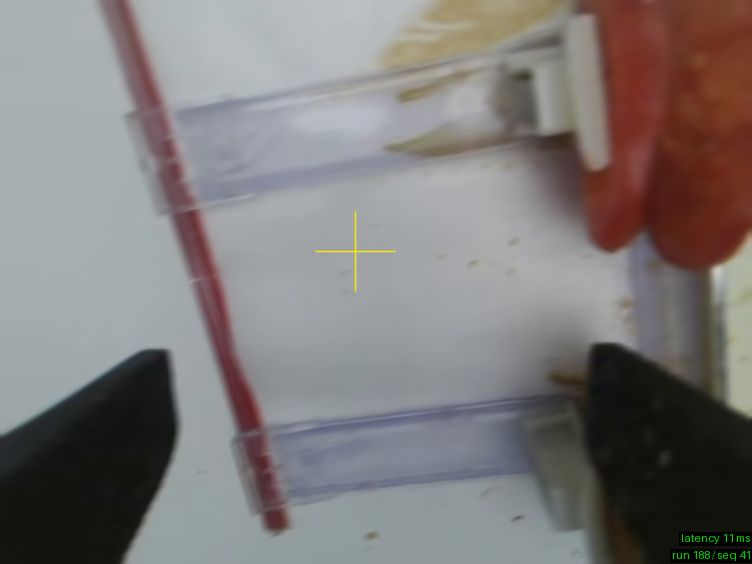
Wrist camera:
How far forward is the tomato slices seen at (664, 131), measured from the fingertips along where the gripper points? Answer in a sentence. It's 63mm.
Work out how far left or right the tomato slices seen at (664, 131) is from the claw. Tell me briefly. Should be 81mm to the right.
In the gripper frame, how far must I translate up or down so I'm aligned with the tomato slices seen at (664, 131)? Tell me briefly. Estimate: 43mm up.
